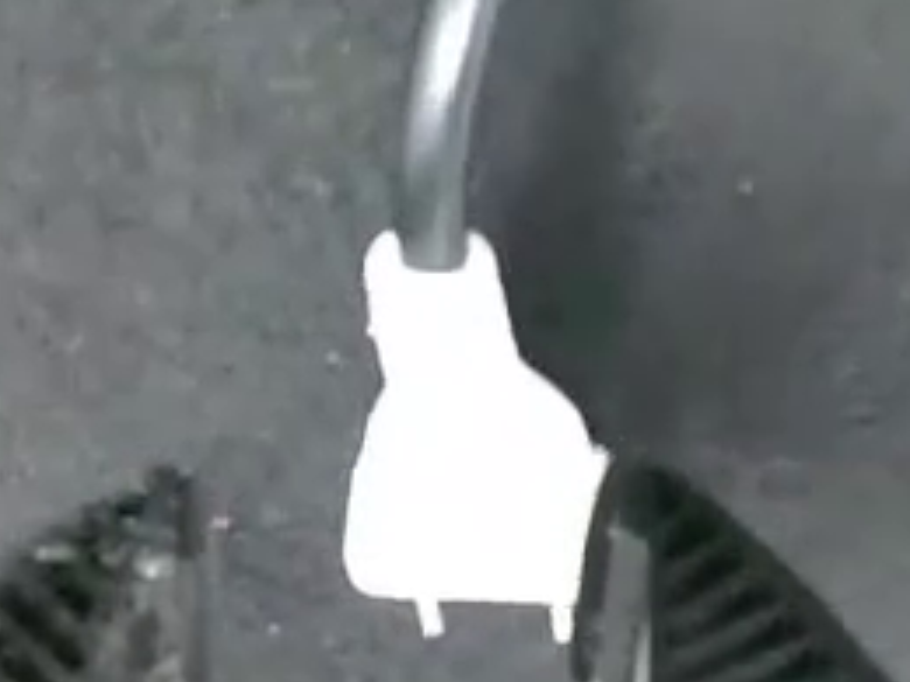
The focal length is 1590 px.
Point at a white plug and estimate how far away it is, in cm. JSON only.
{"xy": [474, 484], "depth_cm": 12.5}
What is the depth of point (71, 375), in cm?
14.9
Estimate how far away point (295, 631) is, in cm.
16.5
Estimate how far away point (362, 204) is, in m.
0.135
